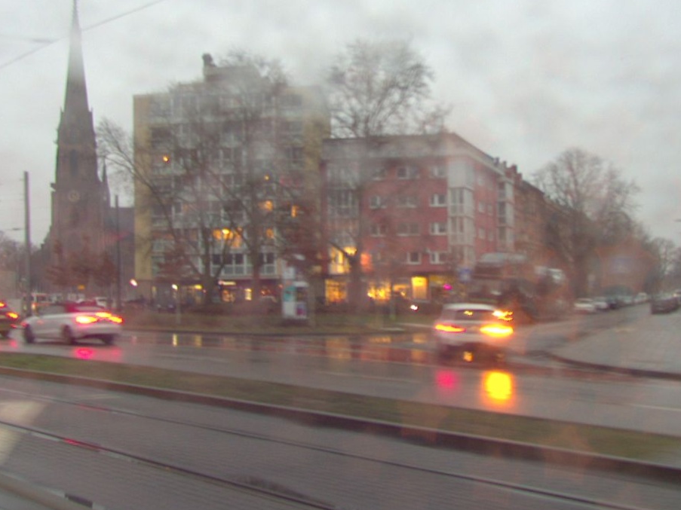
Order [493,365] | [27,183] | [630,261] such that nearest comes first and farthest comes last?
[493,365], [630,261], [27,183]

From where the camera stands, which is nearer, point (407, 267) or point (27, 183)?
point (407, 267)

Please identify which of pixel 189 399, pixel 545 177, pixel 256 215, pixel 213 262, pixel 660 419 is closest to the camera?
pixel 660 419

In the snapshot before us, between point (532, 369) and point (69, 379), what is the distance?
1099cm

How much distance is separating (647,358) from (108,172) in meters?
49.1

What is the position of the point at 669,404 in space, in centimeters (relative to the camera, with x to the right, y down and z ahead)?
(484, 217, 1133)

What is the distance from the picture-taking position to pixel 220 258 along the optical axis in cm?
7790

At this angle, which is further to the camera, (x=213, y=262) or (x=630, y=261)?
(x=213, y=262)

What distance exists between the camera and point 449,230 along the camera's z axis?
7733cm

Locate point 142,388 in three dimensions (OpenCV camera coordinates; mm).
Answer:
(-3136, 2047, 11619)

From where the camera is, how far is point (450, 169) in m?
77.5

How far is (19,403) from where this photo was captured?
1051 cm

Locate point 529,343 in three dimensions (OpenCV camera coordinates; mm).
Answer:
(4701, 2152, 19028)

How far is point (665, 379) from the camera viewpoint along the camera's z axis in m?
15.8

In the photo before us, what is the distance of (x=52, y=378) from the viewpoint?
13.0 meters

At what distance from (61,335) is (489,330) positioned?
14.3m

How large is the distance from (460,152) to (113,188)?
35.5m

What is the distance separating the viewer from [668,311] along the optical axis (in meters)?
72.3

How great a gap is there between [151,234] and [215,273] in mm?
14177

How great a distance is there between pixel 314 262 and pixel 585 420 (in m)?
26.4

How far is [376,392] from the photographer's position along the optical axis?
474 inches

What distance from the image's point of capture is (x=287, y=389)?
1140 centimetres
